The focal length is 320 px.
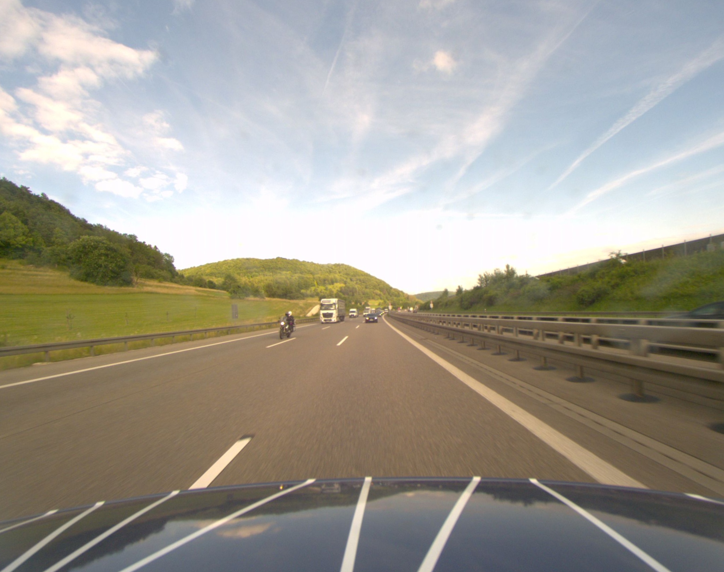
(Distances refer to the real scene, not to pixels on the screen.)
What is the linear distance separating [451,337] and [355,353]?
5397 millimetres

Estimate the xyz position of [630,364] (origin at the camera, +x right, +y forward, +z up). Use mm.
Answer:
(6785, 7798, -1990)

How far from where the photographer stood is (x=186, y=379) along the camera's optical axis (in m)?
8.59

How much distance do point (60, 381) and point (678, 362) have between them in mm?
14562

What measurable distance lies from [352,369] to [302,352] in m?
5.02

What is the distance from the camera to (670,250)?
3755cm

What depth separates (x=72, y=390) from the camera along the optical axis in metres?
7.74

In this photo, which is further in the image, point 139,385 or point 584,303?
point 584,303

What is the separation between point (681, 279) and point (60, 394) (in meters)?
43.5

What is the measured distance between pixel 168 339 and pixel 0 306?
6224 cm

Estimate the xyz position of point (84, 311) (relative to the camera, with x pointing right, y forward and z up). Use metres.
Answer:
(-55.15, 64.89, -5.31)

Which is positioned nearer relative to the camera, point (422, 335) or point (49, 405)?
point (49, 405)

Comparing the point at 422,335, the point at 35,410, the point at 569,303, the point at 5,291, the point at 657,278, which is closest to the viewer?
the point at 35,410

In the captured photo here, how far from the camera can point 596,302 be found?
3821 cm

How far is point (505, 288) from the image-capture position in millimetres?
69069

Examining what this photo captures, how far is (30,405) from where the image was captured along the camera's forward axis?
6.44 m

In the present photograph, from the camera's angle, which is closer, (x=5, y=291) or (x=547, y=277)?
(x=547, y=277)

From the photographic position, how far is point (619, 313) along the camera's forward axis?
28.4 metres

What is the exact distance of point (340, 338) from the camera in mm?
20610

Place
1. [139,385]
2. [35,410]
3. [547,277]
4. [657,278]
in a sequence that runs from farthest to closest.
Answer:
[547,277] → [657,278] → [139,385] → [35,410]

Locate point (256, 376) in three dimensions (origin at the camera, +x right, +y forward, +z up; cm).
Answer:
(-291, 869, -252)

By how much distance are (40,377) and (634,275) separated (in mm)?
48990

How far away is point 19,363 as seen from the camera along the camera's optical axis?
12.8 metres
